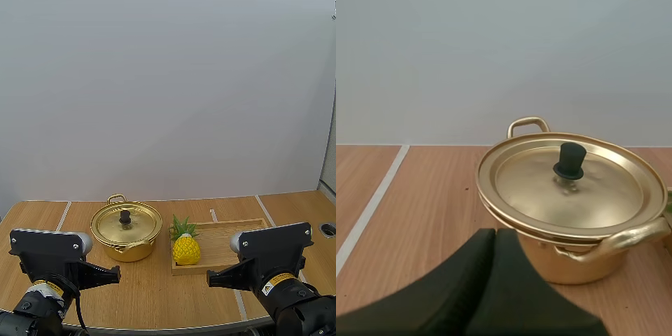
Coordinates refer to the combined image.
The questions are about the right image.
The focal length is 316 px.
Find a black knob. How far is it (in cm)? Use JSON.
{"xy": [571, 159], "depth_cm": 27.3}
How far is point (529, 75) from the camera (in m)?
0.442
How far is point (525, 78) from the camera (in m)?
0.445
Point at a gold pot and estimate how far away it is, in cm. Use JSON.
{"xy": [570, 212], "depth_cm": 24.6}
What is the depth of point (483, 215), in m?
0.352
